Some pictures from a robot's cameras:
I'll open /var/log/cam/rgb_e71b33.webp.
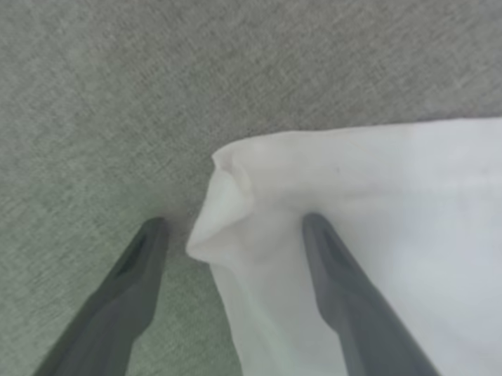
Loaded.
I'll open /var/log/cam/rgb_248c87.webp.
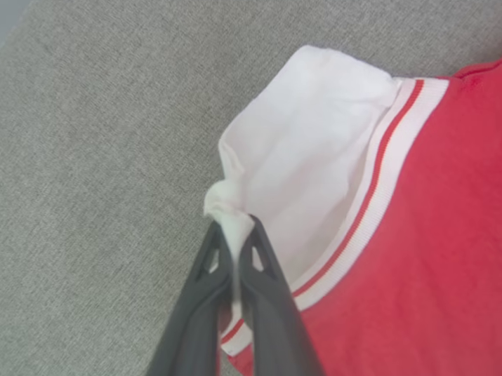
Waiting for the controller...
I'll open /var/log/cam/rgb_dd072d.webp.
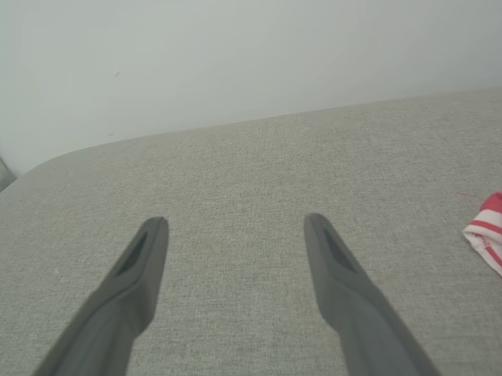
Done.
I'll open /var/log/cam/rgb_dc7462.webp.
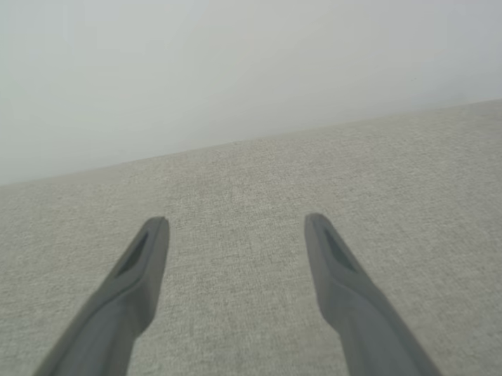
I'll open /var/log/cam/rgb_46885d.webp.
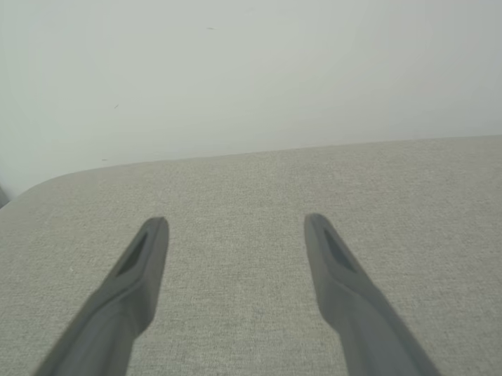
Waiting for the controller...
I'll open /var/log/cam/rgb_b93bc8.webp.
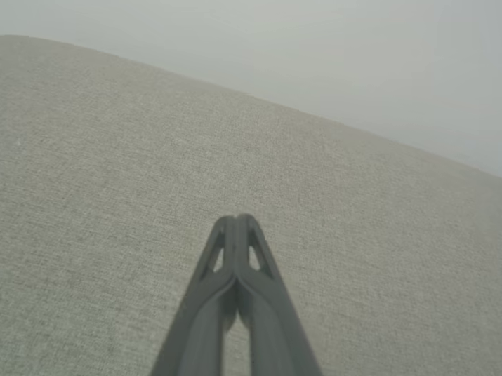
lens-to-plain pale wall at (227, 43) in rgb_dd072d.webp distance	577 millimetres
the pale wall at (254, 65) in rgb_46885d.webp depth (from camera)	637 millimetres
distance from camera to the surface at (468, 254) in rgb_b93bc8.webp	299 millimetres
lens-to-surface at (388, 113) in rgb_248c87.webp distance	174 millimetres
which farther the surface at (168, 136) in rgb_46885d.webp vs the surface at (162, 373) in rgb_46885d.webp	the surface at (168, 136) in rgb_46885d.webp
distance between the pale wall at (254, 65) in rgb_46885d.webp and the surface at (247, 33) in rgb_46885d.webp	55 millimetres
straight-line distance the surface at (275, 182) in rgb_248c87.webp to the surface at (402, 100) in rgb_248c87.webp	76 millimetres
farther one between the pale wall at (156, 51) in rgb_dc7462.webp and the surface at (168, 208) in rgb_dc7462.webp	the pale wall at (156, 51) in rgb_dc7462.webp
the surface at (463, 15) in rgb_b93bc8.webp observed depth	550 millimetres
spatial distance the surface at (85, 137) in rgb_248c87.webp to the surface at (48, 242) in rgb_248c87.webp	63 millimetres
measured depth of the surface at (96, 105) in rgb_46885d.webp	699 millimetres
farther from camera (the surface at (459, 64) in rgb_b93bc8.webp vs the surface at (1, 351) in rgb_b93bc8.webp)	the surface at (459, 64) in rgb_b93bc8.webp
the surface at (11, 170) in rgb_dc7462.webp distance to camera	545 millimetres
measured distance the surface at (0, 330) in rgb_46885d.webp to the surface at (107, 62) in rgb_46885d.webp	534 millimetres
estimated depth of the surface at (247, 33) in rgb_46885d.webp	612 millimetres
